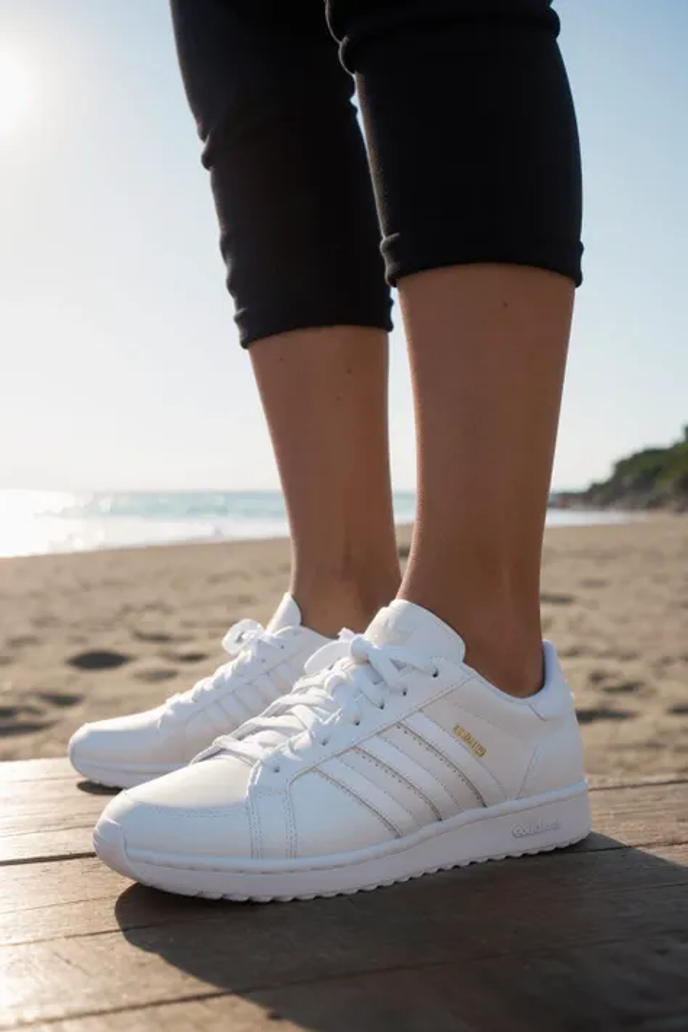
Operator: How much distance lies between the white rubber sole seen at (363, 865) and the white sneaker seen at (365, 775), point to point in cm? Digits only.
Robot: 5
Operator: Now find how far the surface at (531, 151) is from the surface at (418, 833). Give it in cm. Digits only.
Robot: 36
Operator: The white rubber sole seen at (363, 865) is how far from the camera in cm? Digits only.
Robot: 76
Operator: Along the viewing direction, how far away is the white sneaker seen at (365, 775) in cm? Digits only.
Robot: 78
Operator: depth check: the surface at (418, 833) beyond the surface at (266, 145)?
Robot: no
